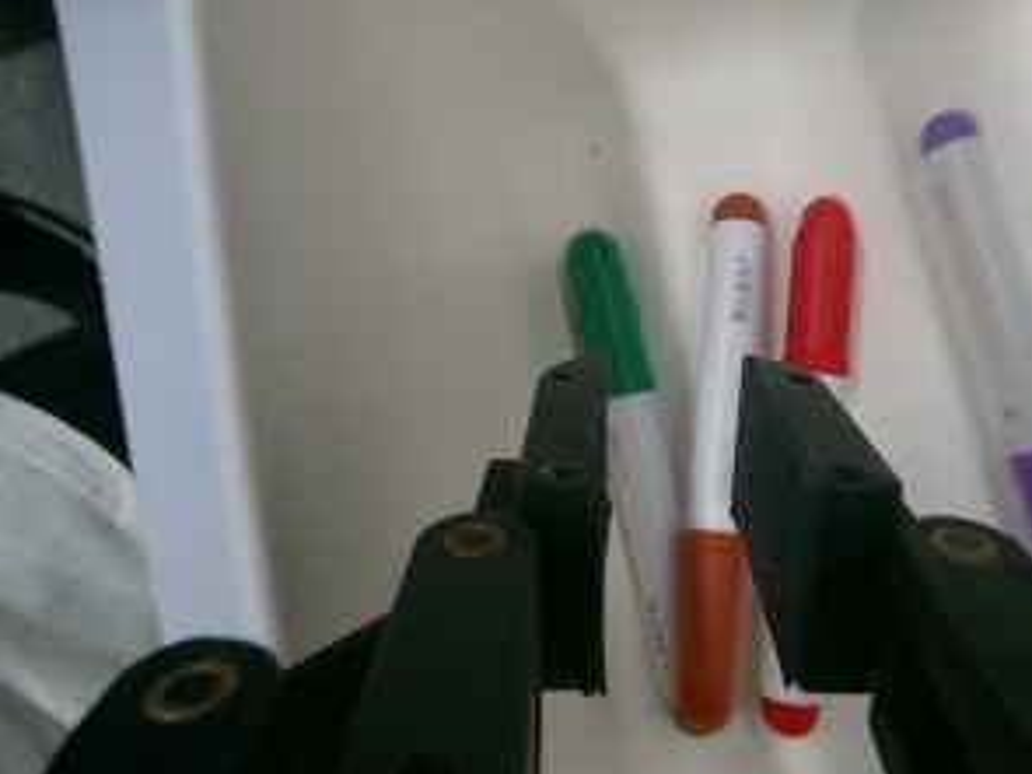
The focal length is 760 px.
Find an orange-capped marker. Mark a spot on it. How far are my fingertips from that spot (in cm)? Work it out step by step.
Where the fingertips would meet: pixel (657, 405), depth ≈ 11.2 cm
Orange-capped marker: pixel (736, 320), depth ≈ 20.1 cm
Ahead = object depth − fingertip depth = 20.1 − 11.2 = 8.9 cm
Right of the fingertips ≈ 2.8 cm
Down from the fingertips ≈ -1.7 cm
Distance = √(ahead² + right² + down²) = √(8.9² + 2.8² + (-1.7)²) = 9.5 cm
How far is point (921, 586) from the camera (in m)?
0.064
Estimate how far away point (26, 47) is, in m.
1.099
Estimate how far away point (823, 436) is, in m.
0.080
